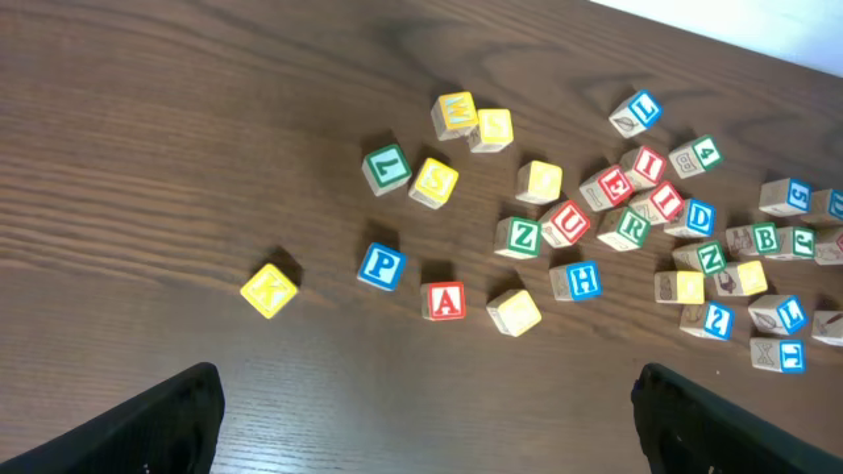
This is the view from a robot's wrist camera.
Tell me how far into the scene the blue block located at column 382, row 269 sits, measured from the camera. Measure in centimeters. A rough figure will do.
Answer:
The blue block located at column 382, row 269 sits about 34 cm away.
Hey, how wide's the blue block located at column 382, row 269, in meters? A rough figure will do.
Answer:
Maybe 0.03 m.
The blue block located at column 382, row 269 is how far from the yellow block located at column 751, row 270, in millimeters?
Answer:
About 364 mm.
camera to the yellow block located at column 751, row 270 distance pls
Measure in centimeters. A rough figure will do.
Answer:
Looks like 42 cm.
